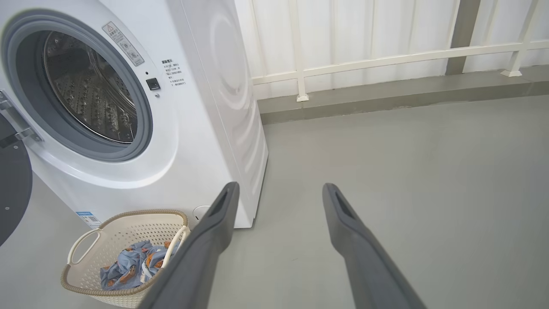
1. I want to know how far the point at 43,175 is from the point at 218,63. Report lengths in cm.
60.2 centimetres.
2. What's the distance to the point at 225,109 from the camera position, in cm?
51.0 centimetres.
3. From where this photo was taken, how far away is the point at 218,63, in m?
0.488 metres.
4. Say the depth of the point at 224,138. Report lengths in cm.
49.9 centimetres.
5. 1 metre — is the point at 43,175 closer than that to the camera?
Yep.
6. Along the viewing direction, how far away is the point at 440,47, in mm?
1034 millimetres.
